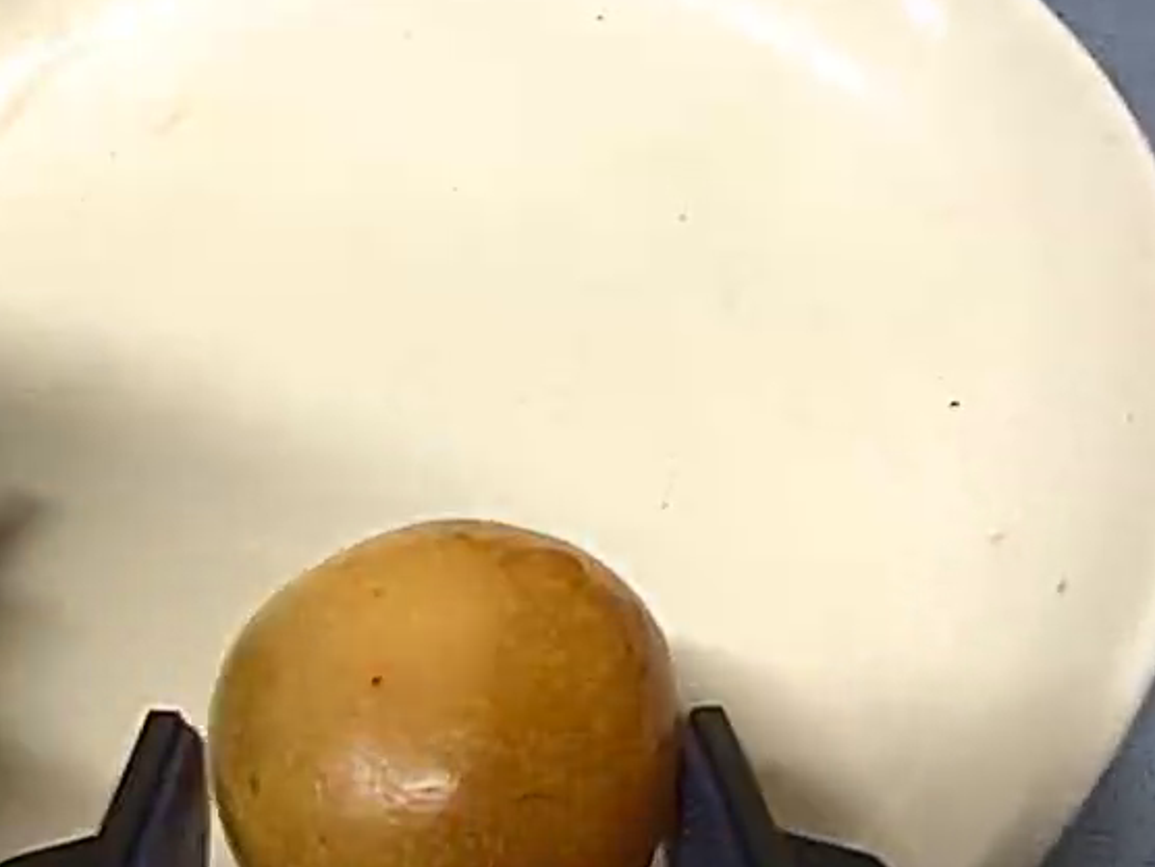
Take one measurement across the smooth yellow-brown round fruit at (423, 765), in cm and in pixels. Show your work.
Physical span: about 4.4 cm
Edges: (220, 829), (676, 687)
Span in the image = sqrt((676 - 220)^2 + (829 - 687)^2) = 478 px
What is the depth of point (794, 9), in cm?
20.8
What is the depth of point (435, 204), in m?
0.209
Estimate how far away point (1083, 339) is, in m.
0.156
